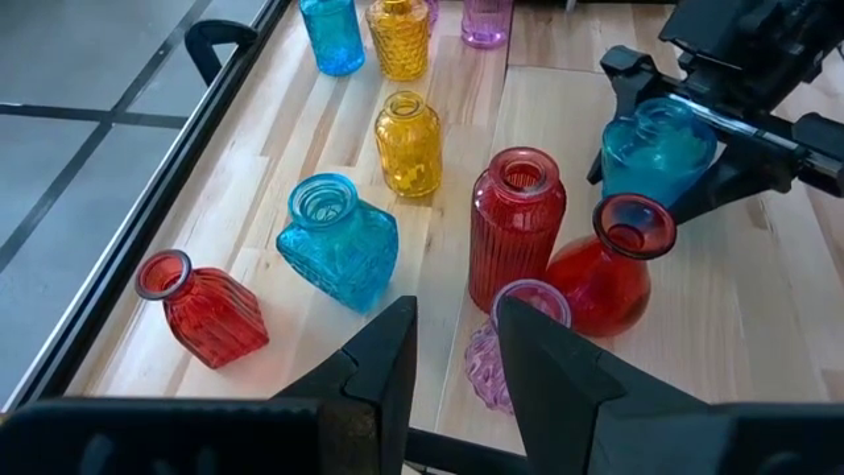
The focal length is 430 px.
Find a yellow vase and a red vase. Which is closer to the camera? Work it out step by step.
Yellow vase: at (409, 137), depth: about 37.2 cm
Red vase: at (212, 310), depth: about 30.7 cm
Compare the depths: 30.7 < 37.2
Answer: red vase
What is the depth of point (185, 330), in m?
0.301
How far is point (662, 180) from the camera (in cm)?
28.6
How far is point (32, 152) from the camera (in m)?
1.775
